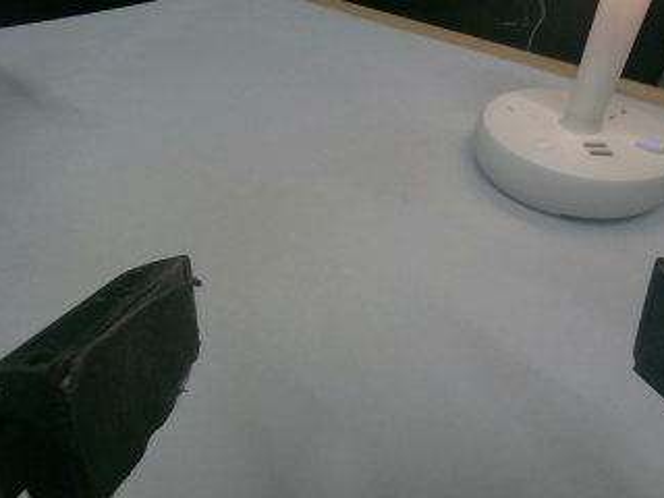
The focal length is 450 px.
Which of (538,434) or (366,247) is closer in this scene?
(538,434)

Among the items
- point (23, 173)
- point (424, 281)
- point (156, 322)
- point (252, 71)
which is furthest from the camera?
point (252, 71)

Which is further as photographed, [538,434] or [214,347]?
[214,347]

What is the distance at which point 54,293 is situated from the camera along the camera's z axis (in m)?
0.207

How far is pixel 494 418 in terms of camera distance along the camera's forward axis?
0.156m

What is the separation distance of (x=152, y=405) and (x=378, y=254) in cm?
15.6

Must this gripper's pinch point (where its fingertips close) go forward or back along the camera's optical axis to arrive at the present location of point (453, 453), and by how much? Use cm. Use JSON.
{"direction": "forward", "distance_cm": 3.6}

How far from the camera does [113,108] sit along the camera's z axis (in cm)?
34.1

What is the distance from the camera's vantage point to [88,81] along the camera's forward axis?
1.232 ft

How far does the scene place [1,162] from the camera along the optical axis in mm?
287

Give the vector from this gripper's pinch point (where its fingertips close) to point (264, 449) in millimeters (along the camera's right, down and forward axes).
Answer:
(-40, 60, 41)

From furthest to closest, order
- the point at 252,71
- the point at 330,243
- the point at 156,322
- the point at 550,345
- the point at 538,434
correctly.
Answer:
the point at 252,71, the point at 330,243, the point at 550,345, the point at 538,434, the point at 156,322

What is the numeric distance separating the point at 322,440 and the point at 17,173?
246mm

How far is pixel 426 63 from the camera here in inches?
15.95

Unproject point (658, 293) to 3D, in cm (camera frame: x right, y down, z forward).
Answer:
(6.1, 0.8, 7.8)

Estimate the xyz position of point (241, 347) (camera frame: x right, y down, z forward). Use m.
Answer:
(-0.035, 0.039, 0.183)

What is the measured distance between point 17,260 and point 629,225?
309 mm

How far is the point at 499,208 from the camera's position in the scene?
9.64 inches

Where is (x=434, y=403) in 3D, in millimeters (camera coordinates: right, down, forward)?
(37, 56, 161)

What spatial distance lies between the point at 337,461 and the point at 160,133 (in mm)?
249

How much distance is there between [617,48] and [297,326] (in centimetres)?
20.9

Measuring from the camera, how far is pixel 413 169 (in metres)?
0.276

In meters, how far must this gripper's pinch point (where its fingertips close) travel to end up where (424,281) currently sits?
0.098

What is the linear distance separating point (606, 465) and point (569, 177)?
137mm

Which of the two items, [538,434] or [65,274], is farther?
[65,274]

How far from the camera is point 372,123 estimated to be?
0.321 m

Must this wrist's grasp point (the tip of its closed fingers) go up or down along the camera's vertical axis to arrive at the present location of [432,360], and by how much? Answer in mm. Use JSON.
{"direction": "down", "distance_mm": 37}
